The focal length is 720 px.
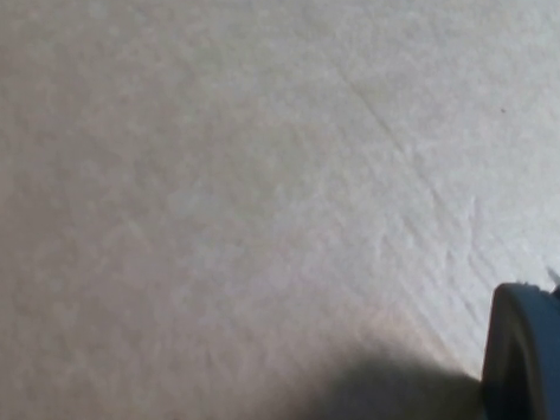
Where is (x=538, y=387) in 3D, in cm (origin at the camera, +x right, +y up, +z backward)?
(3.0, -2.0, -8.4)

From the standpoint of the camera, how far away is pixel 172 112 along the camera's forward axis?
4.81 inches

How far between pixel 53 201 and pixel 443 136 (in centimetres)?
8.6

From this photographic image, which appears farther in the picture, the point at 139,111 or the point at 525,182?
the point at 525,182

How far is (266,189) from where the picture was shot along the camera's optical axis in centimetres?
12.4

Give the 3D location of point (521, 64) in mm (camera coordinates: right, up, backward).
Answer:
(61, 37, -184)

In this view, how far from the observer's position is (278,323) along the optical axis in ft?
0.371

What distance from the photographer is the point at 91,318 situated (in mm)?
99

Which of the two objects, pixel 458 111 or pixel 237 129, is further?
pixel 458 111

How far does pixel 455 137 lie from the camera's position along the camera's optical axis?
15.6cm

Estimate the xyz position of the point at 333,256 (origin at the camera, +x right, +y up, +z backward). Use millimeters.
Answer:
(9, -8, -125)

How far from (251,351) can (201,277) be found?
14 mm

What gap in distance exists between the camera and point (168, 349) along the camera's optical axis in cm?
10.3

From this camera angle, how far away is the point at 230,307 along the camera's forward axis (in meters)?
0.110

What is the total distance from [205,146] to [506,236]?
67 millimetres

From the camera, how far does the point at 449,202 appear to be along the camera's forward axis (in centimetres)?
14.5

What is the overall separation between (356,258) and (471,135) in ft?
0.164

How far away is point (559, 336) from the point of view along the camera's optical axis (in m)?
0.098

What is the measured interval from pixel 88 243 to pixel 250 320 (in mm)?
27

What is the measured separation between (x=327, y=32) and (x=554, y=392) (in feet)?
0.306

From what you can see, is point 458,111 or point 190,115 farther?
point 458,111
